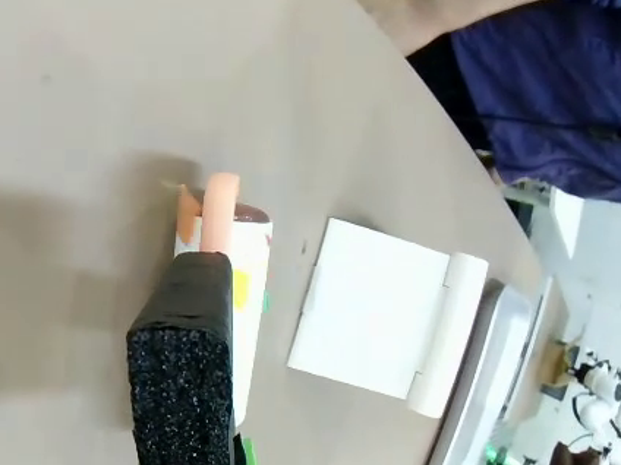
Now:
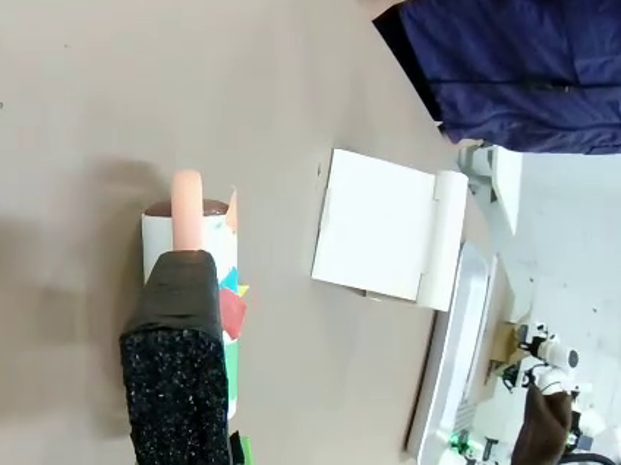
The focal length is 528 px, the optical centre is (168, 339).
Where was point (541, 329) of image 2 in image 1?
[590, 356]
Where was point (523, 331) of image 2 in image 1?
[573, 354]
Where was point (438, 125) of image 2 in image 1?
[486, 162]
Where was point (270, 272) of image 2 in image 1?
hidden
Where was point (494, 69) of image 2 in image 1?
[553, 111]
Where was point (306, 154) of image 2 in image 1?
[289, 230]
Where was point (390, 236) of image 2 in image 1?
[385, 325]
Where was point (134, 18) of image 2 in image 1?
[25, 111]
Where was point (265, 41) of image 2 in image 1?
[234, 102]
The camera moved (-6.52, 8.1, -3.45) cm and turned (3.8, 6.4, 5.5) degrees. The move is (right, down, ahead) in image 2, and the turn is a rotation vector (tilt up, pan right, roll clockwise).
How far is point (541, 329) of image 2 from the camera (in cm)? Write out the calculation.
Match in image 1: (590, 356)
Lens distortion: too large to triangulate
Estimated depth ≈ 197.7 cm
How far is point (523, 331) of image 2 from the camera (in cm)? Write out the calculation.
Match in image 1: (573, 354)
Lens distortion: too large to triangulate
Estimated depth ≈ 225.4 cm
